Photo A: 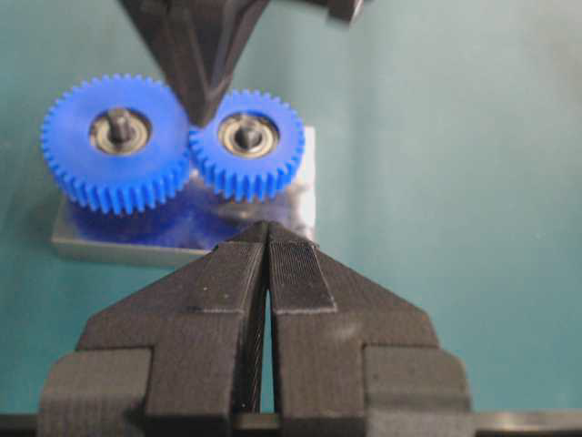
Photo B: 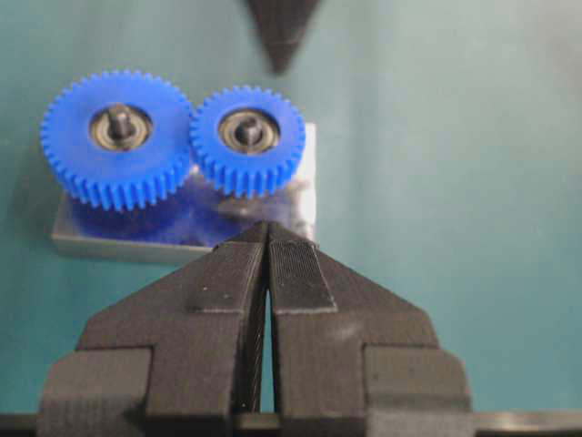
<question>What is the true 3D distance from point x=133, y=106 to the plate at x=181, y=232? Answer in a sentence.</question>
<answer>Point x=133, y=106 and the plate at x=181, y=232 are 7cm apart.</answer>
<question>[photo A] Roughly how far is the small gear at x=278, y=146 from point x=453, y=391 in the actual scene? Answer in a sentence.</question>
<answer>Measured point to point, the small gear at x=278, y=146 and point x=453, y=391 are 24cm apart.</answer>
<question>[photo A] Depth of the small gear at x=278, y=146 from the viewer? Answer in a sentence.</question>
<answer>The image puts the small gear at x=278, y=146 at a depth of 31cm.</answer>
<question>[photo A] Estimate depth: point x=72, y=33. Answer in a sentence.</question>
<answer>As far as I can tell, point x=72, y=33 is 42cm from the camera.</answer>
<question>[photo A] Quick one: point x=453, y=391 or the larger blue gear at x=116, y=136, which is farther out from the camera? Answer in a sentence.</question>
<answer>Comparing point x=453, y=391 and the larger blue gear at x=116, y=136, the more distant object is the larger blue gear at x=116, y=136.</answer>
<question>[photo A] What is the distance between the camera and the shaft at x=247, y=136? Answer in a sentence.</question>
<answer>As far as I can tell, the shaft at x=247, y=136 is 30cm from the camera.</answer>
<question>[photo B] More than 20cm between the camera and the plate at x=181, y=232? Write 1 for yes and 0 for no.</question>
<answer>1</answer>
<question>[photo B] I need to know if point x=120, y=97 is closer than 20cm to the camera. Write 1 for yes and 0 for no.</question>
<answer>0</answer>
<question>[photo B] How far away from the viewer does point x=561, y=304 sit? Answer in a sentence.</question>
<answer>Point x=561, y=304 appears at a camera distance of 35cm.</answer>
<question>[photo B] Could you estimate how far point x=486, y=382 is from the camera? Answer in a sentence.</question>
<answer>Point x=486, y=382 sits 32cm from the camera.</answer>
